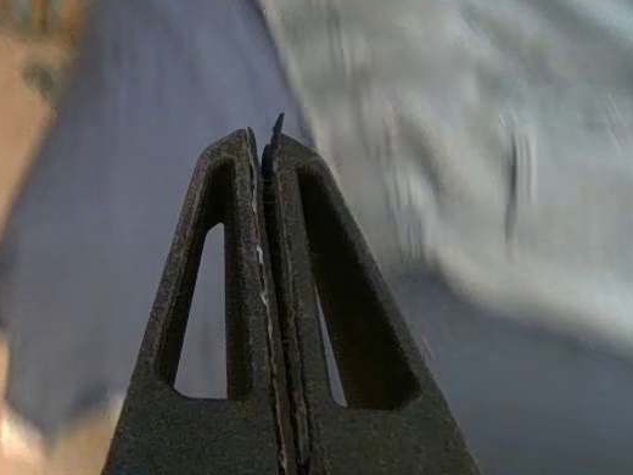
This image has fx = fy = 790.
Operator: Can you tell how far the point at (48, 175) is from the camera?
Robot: About 441 mm from the camera.
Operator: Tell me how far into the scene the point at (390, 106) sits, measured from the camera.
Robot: Close to 482 mm.
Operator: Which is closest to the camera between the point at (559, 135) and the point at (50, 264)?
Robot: The point at (50, 264), by the look of it.
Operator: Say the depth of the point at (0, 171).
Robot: Around 1116 mm.
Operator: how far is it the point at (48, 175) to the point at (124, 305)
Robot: I'd say 88 mm.
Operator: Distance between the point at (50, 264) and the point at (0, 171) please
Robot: 767 mm or so.
